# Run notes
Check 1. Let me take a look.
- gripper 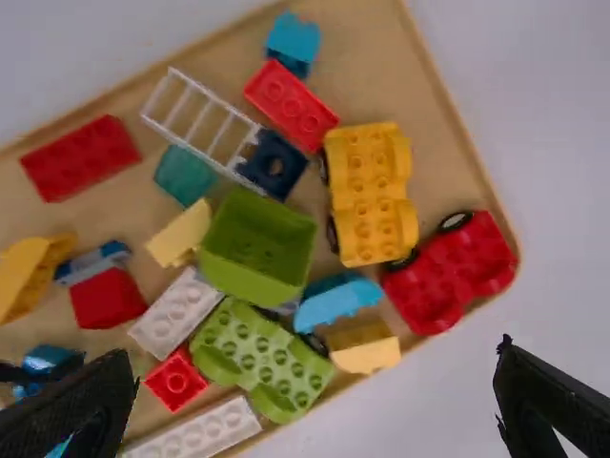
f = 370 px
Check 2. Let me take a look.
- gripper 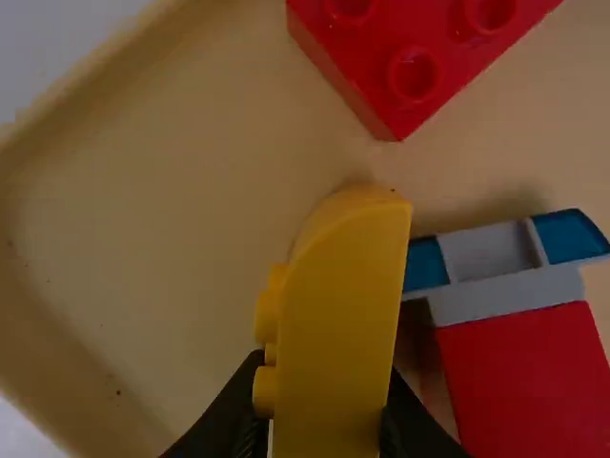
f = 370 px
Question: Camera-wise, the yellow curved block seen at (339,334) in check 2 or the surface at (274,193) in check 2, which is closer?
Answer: The yellow curved block seen at (339,334) in check 2

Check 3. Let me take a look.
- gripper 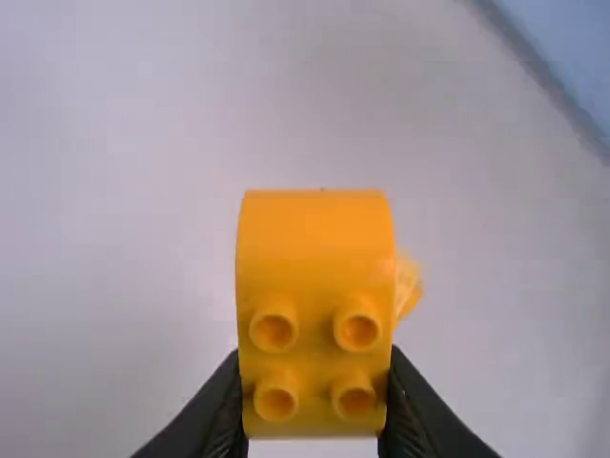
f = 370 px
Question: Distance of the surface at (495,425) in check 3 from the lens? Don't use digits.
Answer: Two hundred eighty-four millimetres

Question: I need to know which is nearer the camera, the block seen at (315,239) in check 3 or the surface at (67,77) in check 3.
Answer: The block seen at (315,239) in check 3

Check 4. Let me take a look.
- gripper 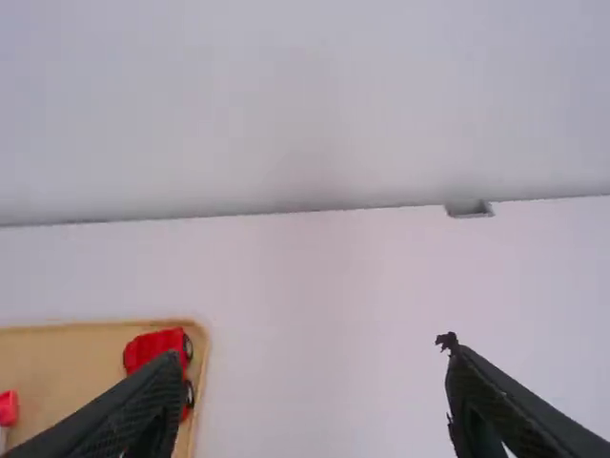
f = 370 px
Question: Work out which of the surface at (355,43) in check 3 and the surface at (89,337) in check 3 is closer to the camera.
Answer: The surface at (89,337) in check 3

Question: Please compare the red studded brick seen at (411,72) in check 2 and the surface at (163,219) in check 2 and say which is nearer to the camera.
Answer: The red studded brick seen at (411,72) in check 2

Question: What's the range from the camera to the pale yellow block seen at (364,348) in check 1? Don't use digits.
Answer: Two hundred fifty-six millimetres

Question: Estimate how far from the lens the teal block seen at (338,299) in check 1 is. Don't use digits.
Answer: Two hundred fifty-one millimetres

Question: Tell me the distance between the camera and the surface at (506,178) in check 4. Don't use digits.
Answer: Five hundred fifty-five millimetres

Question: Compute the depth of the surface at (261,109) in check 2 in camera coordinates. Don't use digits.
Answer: Eighty-five millimetres

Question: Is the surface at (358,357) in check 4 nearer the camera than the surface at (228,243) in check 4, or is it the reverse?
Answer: The surface at (358,357) in check 4

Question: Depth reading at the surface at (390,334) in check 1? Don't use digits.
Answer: Two hundred sixty-two millimetres

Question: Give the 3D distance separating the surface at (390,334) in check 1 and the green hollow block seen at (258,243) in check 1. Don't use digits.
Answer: One hundred twelve millimetres

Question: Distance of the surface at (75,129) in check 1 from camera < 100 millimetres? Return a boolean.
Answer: False

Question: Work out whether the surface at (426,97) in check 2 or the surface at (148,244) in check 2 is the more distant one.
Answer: The surface at (148,244) in check 2

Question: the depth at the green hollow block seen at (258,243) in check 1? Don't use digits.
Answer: Two hundred forty-three millimetres

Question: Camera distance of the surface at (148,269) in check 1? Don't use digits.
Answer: Two hundred sixty-four millimetres

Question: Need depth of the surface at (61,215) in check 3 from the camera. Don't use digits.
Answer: Two hundred ten millimetres

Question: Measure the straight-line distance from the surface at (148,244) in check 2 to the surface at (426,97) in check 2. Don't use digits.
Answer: Seventy-one millimetres

